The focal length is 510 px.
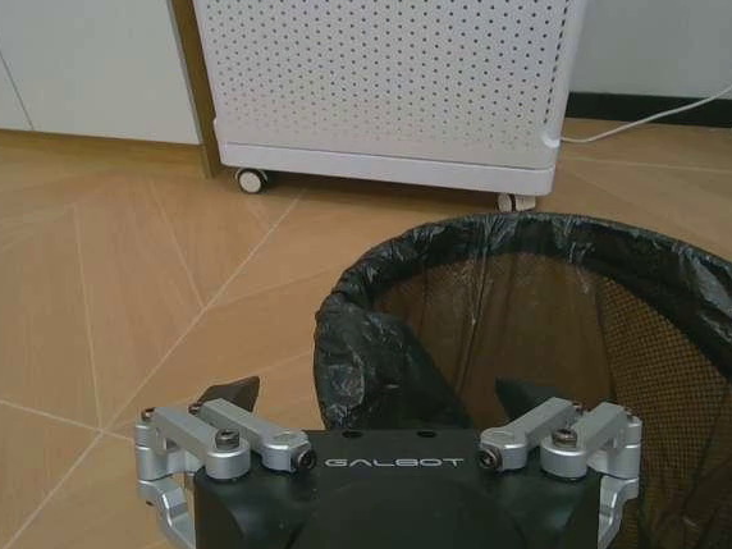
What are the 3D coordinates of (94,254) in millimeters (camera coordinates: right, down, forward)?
(-429, -32, 780)

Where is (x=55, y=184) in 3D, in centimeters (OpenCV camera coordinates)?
(-62.3, -18.0, 98.7)

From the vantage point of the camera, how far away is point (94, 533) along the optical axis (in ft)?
1.413

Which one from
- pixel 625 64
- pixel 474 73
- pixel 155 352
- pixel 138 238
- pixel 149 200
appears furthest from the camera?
pixel 625 64

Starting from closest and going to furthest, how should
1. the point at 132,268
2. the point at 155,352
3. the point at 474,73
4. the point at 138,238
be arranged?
the point at 155,352, the point at 474,73, the point at 132,268, the point at 138,238

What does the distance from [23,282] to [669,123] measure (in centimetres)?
128.2

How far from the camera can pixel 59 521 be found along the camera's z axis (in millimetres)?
440

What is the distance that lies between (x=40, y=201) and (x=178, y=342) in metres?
0.541

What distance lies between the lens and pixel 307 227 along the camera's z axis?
2.704 ft

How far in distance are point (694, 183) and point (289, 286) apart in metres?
0.749

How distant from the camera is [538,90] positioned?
0.677 m

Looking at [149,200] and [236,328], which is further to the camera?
[149,200]

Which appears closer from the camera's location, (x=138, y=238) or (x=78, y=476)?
(x=78, y=476)

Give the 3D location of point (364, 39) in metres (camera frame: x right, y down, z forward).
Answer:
(-0.003, -0.330, 0.702)

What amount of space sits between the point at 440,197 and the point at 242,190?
14.39 inches

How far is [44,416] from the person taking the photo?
0.531 meters

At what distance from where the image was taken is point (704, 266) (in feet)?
0.934

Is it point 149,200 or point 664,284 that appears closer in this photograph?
point 664,284

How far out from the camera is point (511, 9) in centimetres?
63.1

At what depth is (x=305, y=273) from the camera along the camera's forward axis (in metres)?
0.724

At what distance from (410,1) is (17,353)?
671 mm

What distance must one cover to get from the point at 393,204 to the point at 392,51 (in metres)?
0.258

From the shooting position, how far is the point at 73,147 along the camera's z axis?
1.094 m
